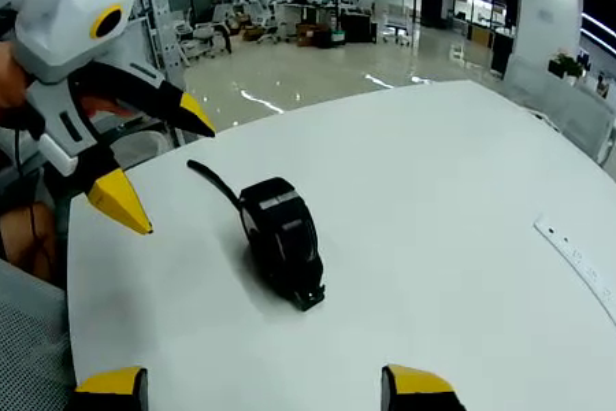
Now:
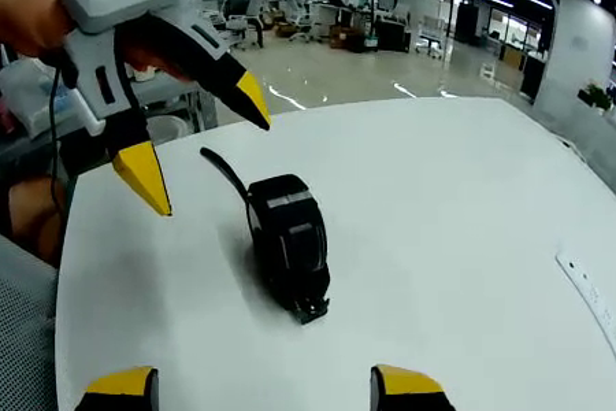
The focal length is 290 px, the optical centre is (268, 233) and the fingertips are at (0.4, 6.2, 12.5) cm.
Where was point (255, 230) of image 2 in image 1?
[250, 231]
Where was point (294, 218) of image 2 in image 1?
[286, 216]
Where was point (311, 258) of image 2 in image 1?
[304, 249]
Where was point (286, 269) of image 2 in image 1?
[283, 262]
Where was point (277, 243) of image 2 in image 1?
[272, 240]
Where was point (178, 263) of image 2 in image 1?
[178, 271]
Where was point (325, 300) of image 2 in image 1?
[321, 287]
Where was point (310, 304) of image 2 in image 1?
[308, 292]
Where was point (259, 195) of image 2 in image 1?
[251, 199]
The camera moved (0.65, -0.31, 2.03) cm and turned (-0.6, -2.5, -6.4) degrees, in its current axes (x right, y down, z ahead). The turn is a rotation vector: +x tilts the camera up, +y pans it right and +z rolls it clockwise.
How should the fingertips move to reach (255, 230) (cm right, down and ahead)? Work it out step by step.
Match in image 1: (250, 231)
Lens distortion: small
Without the rotation = (250, 231) rotated by (0.6, 2.5, 6.4) degrees = (263, 227)
Disparity in x = 263 - 255 = 8 px, too small to triangulate
Depth by eye ≈ 23.3 cm
Right of the camera = (x - centre x) * depth / focal length = (255 - 268) * 23.3 / 290 = -1.0 cm
Down from the camera = (y - centre y) * depth / focal length = (230 - 233) * 23.3 / 290 = -0.2 cm
From the fingertips = (right, down, depth) - fingertips = (-1.0, -0.2, 23.3) - (0.4, 6.2, 12.5) = (-1.4, -6.4, 10.8) cm
Between the fingers? no
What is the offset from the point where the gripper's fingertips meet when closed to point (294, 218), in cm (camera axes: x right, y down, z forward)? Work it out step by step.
Match in image 1: (286, 216)
Lens distortion: small
Without the rotation = (286, 216) rotated by (0.6, 2.5, 6.4) degrees = (301, 216)
Disparity in x = 301 - 294 = 7 px, too small to triangulate
Depth by eye ≈ 19.3 cm
Right of the camera = (x - centre x) * depth / focal length = (294 - 268) * 19.3 / 290 = 1.7 cm
Down from the camera = (y - centre y) * depth / focal length = (218 - 233) * 19.3 / 290 = -1.0 cm
From the fingertips = (right, down, depth) - fingertips = (1.7, -1.0, 19.3) - (0.4, 6.2, 12.5) = (1.3, -7.2, 6.8) cm
Between the fingers? no
